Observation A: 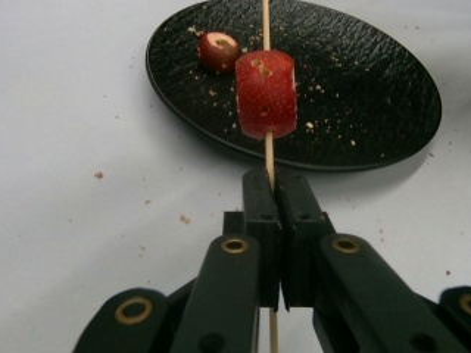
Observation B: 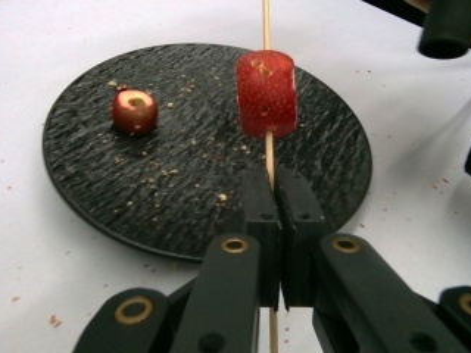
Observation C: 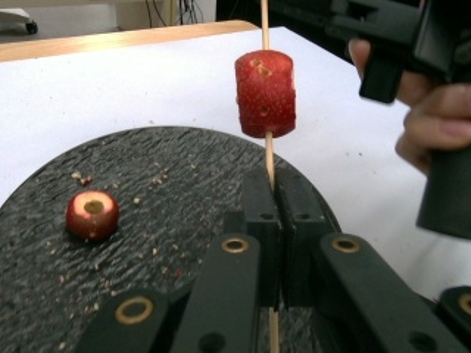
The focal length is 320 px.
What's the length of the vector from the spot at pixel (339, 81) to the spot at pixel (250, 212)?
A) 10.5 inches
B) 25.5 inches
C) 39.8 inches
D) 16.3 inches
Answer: D
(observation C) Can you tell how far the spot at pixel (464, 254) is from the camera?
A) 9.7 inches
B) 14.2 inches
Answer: A
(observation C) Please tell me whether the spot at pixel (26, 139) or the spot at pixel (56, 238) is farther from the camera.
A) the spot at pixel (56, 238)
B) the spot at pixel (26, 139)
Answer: B
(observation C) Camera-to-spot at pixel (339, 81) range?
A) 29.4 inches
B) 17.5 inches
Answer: B
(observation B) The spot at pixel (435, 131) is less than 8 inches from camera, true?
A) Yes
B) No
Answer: B
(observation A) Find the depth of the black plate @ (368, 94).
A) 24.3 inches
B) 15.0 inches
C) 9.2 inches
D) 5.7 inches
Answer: C
